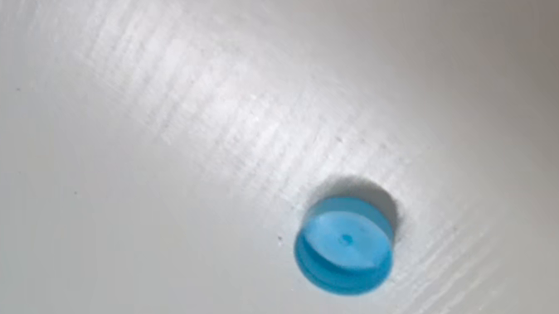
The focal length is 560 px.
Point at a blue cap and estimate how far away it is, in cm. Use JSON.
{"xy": [345, 235], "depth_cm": 14.4}
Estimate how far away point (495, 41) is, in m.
0.12
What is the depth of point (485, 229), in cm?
14.1
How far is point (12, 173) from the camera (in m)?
0.15
